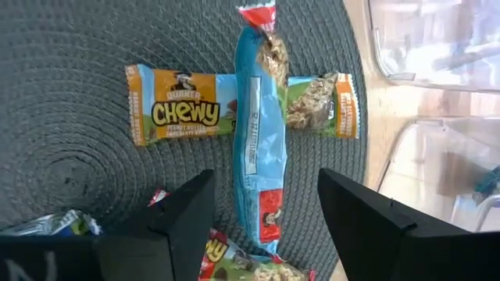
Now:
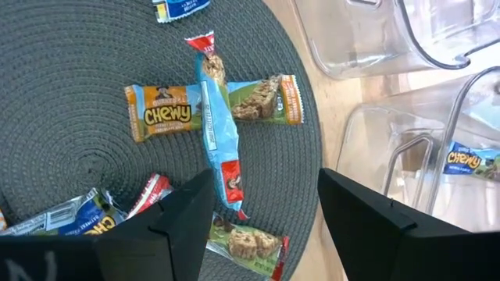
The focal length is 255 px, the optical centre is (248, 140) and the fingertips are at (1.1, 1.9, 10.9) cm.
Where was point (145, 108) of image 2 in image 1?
[155, 100]
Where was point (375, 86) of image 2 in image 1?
[434, 98]
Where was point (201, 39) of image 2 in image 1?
[261, 11]
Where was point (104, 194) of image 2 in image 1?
[87, 221]
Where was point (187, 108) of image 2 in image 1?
[215, 107]
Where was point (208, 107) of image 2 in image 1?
[256, 115]
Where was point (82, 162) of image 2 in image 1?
[56, 168]
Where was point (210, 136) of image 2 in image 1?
[250, 156]
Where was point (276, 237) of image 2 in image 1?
[302, 273]
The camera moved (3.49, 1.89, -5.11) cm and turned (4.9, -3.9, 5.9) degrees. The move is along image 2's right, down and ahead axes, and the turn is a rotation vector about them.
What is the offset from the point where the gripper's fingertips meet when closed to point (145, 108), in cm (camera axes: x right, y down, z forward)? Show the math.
Same point in image 1: (155, 100)
Lens distortion: small
With the camera's turn undone = (155, 100) rotated by (-4.9, 3.9, -5.9) degrees = (172, 131)
Shift in x = 172 - 145 = 27 px
Pixels from centre = 172 - 248 = -76 px
Depth = (focal length · move right - pixels from centre · move ahead) / shift = (255 · 3.49 - (-76) · (-5.11)) / 27 = (889.95 - 388.36) / 27 = 501.59 / 27 = 18.6 cm
Right of the camera = (x - centre x) · depth / focal length = (145 - 248) · 18.6 / 255 = -7.5 cm
Down from the camera = (y - centre y) · depth / focal length = (108 - 140) · 18.6 / 255 = -2.3 cm
Offset = (right, down, depth) - fingertips = (-7.5, -2.3, 18.6) - (1.1, 1.9, 10.9) = (-8.6, -4.2, 7.7) cm
Between the fingers? no
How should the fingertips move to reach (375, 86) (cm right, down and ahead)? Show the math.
Same point in image 1: (434, 98)
Lens distortion: small
With the camera's turn undone = (434, 98) rotated by (-4.9, 3.9, -5.9) degrees = (455, 98)
Shift in x = 455 - 375 = 80 px
Pixels from centre = 455 - 248 = 207 px
Depth = (focal length · move right - pixels from centre · move ahead) / shift = (255 · 3.49 - 207 · (-5.11)) / 80 = (889.95 - (-1057.77)) / 80 = 1947.72 / 80 = 24.3 cm
Right of the camera = (x - centre x) · depth / focal length = (375 - 248) · 24.3 / 255 = 12.1 cm
Down from the camera = (y - centre y) · depth / focal length = (86 - 140) · 24.3 / 255 = -5.1 cm
Offset = (right, down, depth) - fingertips = (12.1, -5.1, 24.3) - (1.1, 1.9, 10.9) = (11.0, -7.0, 13.4) cm
Between the fingers? no
